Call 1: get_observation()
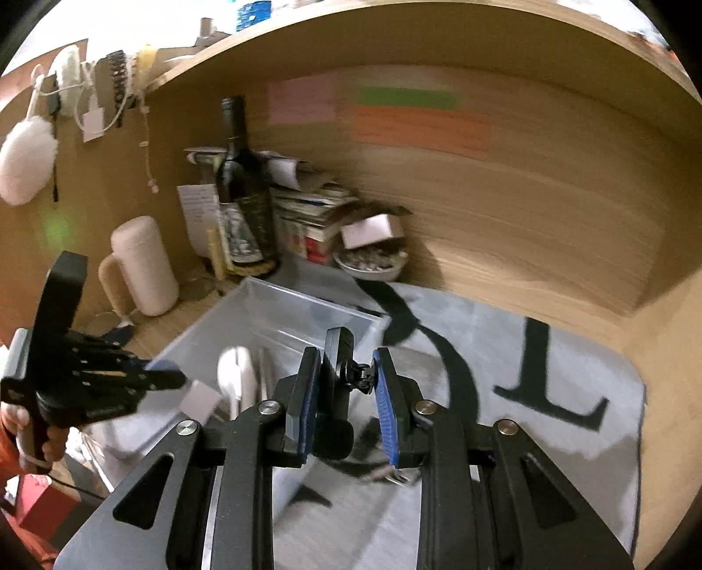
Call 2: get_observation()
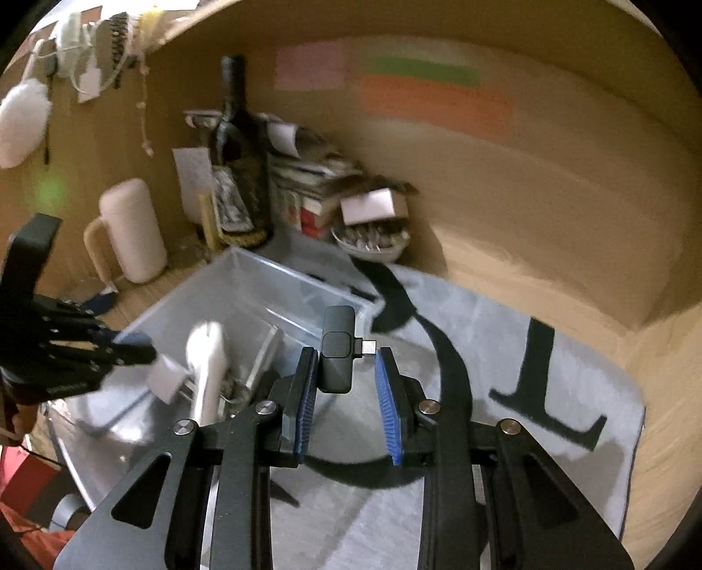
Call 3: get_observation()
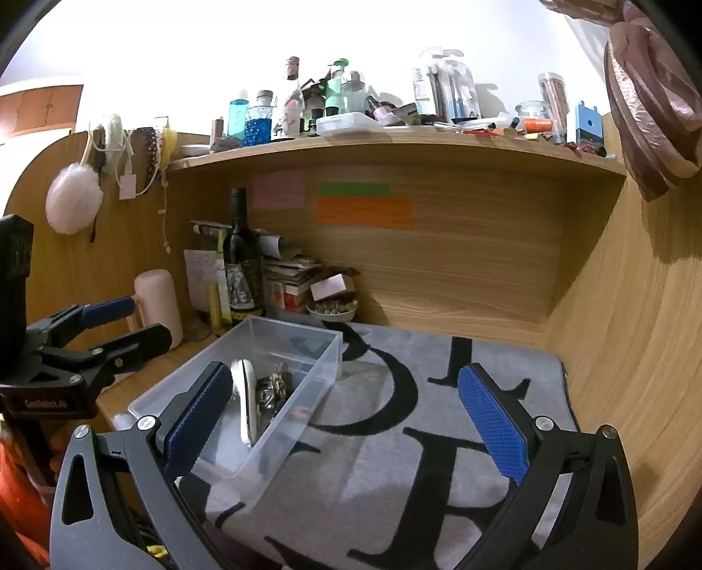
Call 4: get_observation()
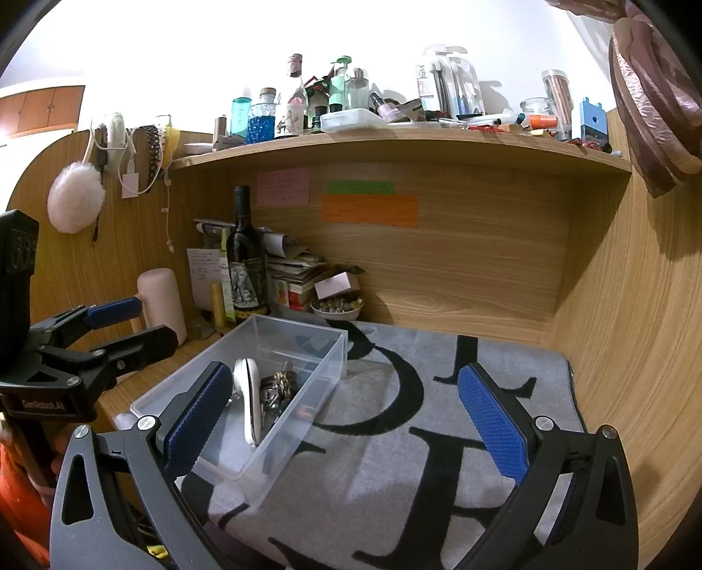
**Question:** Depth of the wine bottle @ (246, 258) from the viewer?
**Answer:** approx. 18.0 inches

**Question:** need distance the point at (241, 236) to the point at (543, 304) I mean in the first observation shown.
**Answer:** approx. 18.3 inches

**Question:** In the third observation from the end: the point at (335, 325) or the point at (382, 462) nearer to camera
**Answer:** the point at (335, 325)

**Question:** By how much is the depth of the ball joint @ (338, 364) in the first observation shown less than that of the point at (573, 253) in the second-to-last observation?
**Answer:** 9.6 inches

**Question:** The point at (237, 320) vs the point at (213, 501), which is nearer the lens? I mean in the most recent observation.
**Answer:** the point at (213, 501)

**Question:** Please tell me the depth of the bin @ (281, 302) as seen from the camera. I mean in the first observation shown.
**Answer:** approx. 11.4 inches

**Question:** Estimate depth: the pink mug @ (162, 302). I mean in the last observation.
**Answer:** approx. 16.5 inches

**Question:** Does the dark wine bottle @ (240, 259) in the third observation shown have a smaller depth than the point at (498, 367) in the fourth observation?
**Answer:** no

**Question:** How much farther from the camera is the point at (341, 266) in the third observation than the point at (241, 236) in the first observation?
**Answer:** 10.7 inches

